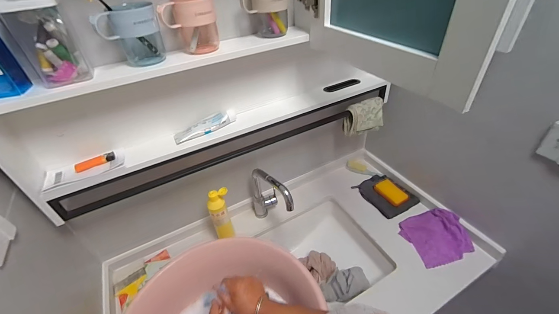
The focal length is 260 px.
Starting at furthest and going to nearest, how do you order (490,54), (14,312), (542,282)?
(542,282)
(14,312)
(490,54)

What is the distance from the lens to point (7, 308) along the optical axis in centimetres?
42.8

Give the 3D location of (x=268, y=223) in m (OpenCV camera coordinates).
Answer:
(-0.041, 0.247, 0.977)

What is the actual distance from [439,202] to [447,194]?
0.040 meters

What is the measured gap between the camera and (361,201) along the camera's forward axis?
970 mm

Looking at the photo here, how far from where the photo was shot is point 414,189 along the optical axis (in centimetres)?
96.0

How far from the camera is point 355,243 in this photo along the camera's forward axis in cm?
93.4

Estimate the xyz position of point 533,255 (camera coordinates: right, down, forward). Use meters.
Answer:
(0.682, 0.266, 0.708)

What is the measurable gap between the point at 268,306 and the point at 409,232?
56.5 centimetres

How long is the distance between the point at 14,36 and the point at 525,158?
105.1cm

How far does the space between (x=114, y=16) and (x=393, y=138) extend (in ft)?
2.980

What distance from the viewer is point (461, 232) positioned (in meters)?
0.814

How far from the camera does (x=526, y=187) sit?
2.145ft

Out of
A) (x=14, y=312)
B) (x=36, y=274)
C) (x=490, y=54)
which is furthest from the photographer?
(x=36, y=274)

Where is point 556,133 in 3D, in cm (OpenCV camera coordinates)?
(58.0, -4.9, 55.2)

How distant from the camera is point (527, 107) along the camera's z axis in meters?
0.579

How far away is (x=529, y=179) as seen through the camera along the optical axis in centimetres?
63.9

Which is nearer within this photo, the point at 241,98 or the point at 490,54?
the point at 490,54

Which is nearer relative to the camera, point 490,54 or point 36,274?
point 490,54

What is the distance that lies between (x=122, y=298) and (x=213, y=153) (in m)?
0.499

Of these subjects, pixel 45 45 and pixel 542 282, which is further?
pixel 542 282

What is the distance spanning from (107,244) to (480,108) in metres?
1.166

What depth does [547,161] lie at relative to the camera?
58.7 centimetres
